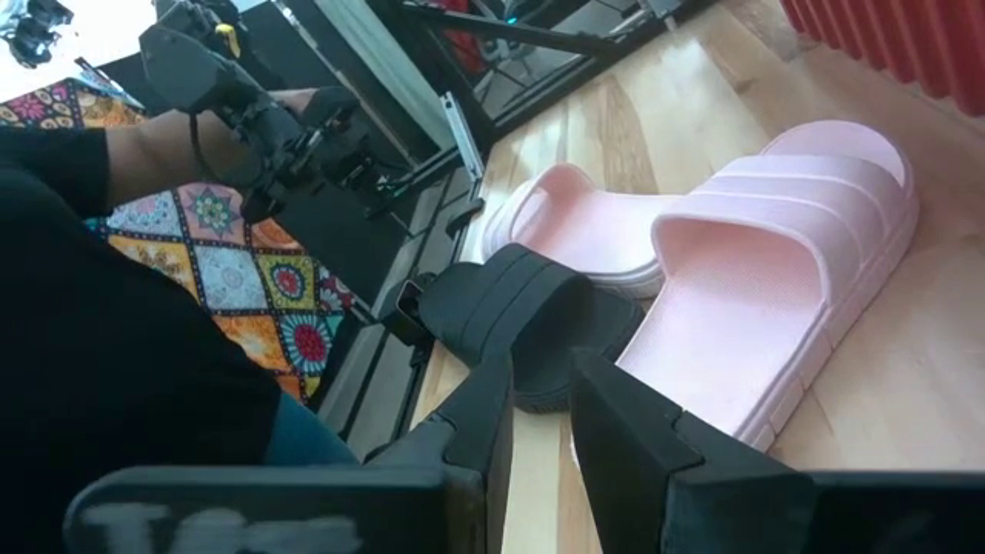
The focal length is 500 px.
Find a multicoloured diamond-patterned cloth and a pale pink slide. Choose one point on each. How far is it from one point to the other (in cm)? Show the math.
Multicoloured diamond-patterned cloth: pixel (274, 299), depth ≈ 263.0 cm
Pale pink slide: pixel (733, 307), depth ≈ 25.0 cm
Difference in the image plane ≈ 128.1 cm
Depth difference = 263.0 - 25.0 = 238.0 cm
Distance = √(difference in the image plane² + depth difference²) = √(128.1² + 238.0²) = 270.3 cm
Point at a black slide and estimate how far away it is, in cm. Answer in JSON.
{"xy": [517, 305], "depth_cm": 32.4}
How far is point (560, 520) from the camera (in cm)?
25.8
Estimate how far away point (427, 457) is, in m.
0.060
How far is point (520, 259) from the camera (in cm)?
36.0
